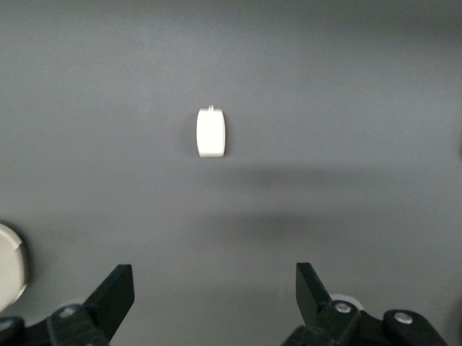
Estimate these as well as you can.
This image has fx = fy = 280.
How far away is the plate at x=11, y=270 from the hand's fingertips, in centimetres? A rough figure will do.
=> 39
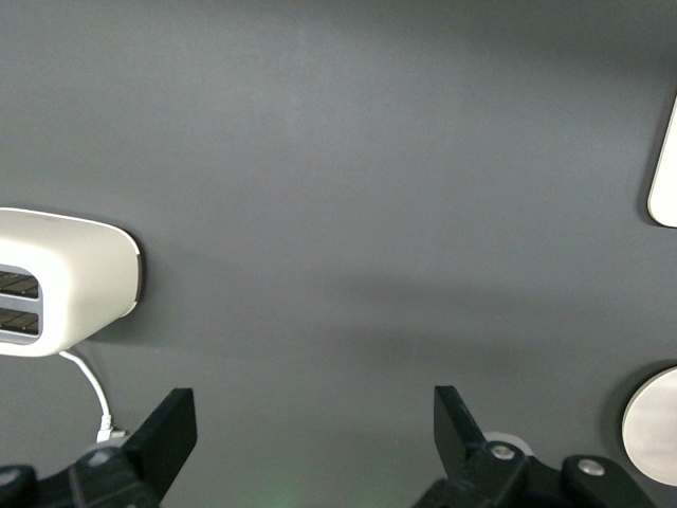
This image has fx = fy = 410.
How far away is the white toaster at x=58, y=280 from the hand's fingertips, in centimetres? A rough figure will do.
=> 39
